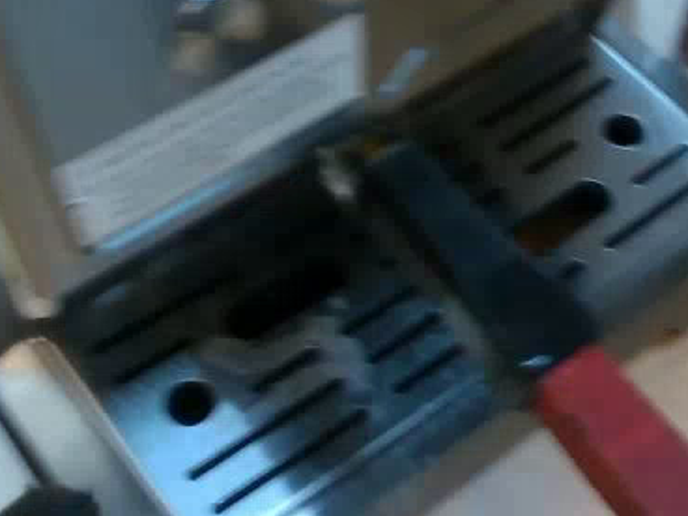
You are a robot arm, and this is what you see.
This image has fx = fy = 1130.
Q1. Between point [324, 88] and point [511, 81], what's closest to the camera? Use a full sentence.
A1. Between point [324, 88] and point [511, 81], the one more in the foreground is point [324, 88].

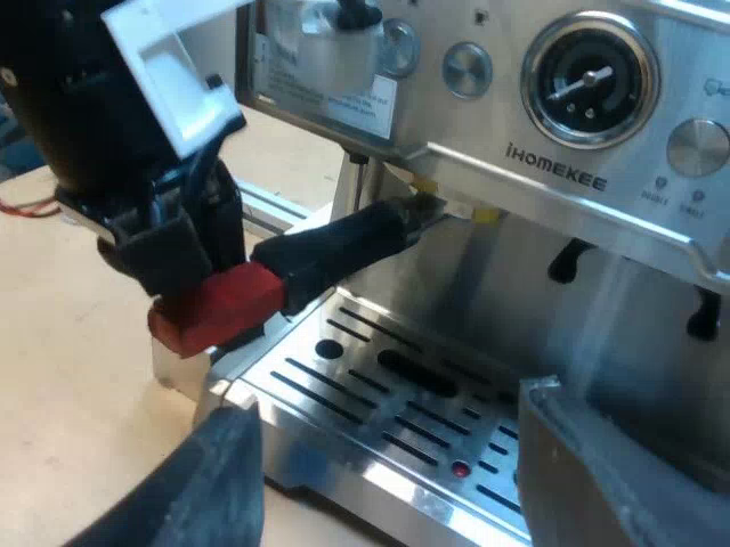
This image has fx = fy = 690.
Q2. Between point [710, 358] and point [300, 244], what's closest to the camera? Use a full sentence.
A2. Between point [710, 358] and point [300, 244], the one more in the foreground is point [300, 244].

